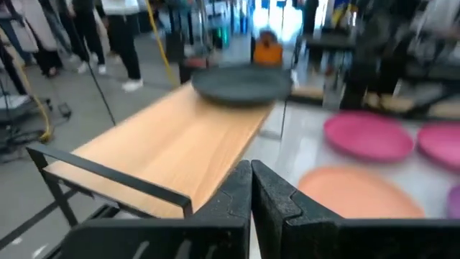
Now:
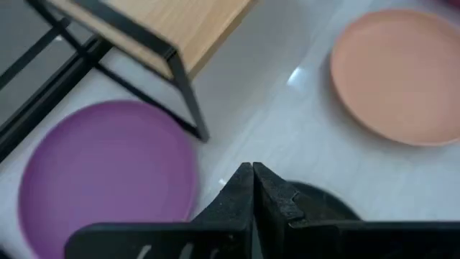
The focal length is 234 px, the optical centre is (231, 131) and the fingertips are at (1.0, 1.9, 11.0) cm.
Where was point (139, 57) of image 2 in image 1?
[153, 213]
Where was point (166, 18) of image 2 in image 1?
[176, 180]
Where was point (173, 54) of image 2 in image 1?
[188, 203]
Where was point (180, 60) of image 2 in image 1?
[193, 204]
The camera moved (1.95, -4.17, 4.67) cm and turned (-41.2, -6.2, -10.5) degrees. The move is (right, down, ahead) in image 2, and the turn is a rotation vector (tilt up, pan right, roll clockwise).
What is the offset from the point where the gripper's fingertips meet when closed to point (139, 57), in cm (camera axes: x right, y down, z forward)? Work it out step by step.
Match in image 1: (153, 213)
Lens distortion: small
Without the rotation = (153, 213) rotated by (41.2, 6.2, 10.5) degrees = (181, 24)
Parallax in x = 181 - 139 = 42 px
Pixels from centre = 181 - 231 = -50 px
Depth = (focal length * move right - pixels from centre * move ahead) / parallax = (234 * 1.95 - (-50) * 4.67) / 42 = (456.3 - (-233.5)) / 42 = 689.8 / 42 = 16.4 cm
Right of the camera ~ -6.6 cm
Down from the camera ~ -5.3 cm
From the fingertips = (right, down, depth) - fingertips = (-6.6, -5.3, 16.4) - (1.0, 1.9, 11.0) = (-7.6, -7.2, 5.4) cm
Between the fingers? no
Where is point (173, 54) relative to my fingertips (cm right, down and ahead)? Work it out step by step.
Match in image 1: (188, 203)
Lens distortion: small
Without the rotation = (188, 203) rotated by (41.2, 6.2, 10.5) degrees = (217, 20)
Parallax in x = 217 - 173 = 44 px
Pixels from centre = 217 - 231 = -14 px
Depth = (focal length * move right - pixels from centre * move ahead) / parallax = (234 * 1.95 - (-14) * 4.67) / 44 = (456.3 - (-65.38)) / 44 = 521.68 / 44 = 11.9 cm
Right of the camera = (x - centre x) * depth / focal length = (173 - 231) * 11.9 / 234 = -2.9 cm
Down from the camera = (y - centre y) * depth / focal length = (54 - 131) * 11.9 / 234 = -3.9 cm
From the fingertips = (right, down, depth) - fingertips = (-2.9, -3.9, 11.9) - (1.0, 1.9, 11.0) = (-3.9, -5.8, 0.9) cm
Between the fingers? no
